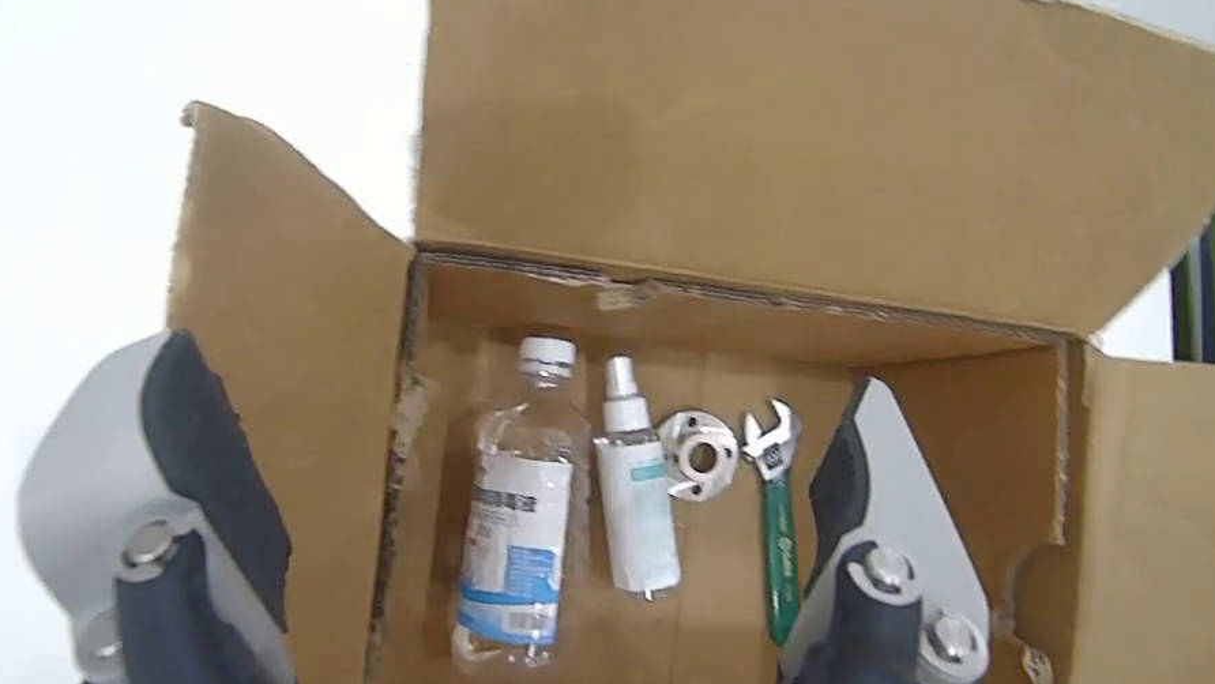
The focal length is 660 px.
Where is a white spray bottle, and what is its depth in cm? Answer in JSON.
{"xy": [635, 503], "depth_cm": 36.8}
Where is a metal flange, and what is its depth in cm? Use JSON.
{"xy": [698, 455], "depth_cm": 40.9}
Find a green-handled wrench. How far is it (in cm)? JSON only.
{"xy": [777, 529], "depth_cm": 40.9}
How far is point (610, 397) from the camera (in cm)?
38.4
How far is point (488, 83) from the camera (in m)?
0.191
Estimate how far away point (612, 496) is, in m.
0.371
